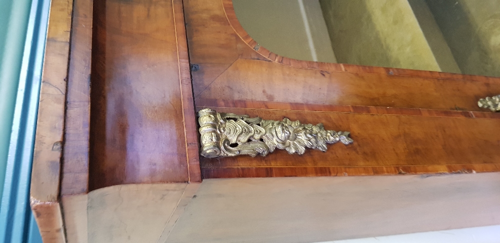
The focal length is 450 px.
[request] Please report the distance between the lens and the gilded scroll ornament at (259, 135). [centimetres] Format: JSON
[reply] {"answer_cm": 40.6}
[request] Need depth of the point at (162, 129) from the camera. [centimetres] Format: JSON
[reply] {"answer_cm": 37.7}
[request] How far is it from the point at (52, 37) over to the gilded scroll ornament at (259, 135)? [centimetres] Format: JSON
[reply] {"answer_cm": 19.7}
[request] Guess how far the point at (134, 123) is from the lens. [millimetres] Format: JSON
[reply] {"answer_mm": 376}
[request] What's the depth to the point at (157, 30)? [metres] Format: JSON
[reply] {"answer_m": 0.441}
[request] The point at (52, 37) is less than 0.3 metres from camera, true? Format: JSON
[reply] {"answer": false}
